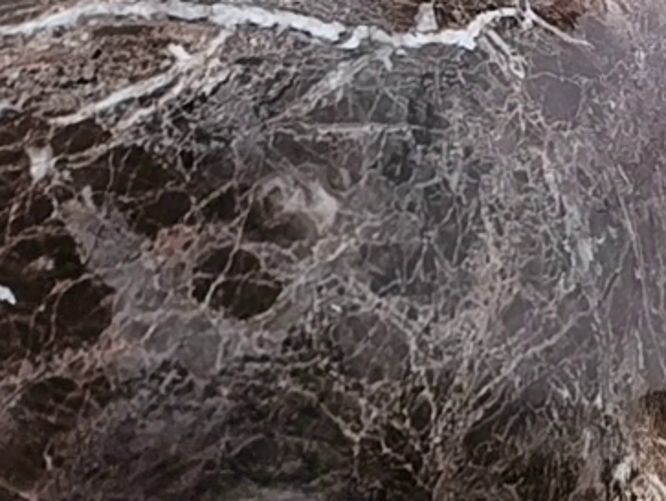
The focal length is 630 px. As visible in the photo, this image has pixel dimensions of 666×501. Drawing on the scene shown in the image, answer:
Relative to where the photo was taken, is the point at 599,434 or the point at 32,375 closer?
the point at 32,375

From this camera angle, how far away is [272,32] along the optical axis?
0.145 m

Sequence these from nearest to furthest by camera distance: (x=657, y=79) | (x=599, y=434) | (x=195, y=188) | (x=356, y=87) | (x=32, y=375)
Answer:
(x=32, y=375), (x=195, y=188), (x=356, y=87), (x=599, y=434), (x=657, y=79)

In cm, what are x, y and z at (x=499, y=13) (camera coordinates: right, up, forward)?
(5.7, 8.3, 20.4)

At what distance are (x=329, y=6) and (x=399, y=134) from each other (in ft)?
0.128

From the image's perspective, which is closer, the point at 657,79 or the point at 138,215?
the point at 138,215

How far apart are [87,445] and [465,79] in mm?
145

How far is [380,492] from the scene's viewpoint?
138 mm

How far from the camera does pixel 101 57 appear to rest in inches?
4.67

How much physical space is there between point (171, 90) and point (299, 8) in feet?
0.148

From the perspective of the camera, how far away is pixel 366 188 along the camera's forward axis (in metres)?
0.153

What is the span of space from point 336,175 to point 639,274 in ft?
0.483

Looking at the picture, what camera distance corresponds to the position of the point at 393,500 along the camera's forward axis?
14.0 cm

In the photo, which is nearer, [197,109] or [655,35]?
[197,109]

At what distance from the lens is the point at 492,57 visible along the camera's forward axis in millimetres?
196

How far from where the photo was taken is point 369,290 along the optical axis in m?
0.148

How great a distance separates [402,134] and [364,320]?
0.052 meters

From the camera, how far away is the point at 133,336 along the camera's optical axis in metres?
0.113

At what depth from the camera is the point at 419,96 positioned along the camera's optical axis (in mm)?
170

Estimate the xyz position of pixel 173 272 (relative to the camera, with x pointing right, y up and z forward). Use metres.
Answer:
(-0.031, -0.004, 0.120)

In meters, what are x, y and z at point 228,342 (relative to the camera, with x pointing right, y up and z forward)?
(-0.021, -0.018, 0.124)

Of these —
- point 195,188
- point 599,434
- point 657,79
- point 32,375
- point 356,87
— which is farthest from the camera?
point 657,79

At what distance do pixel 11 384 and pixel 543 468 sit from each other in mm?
147
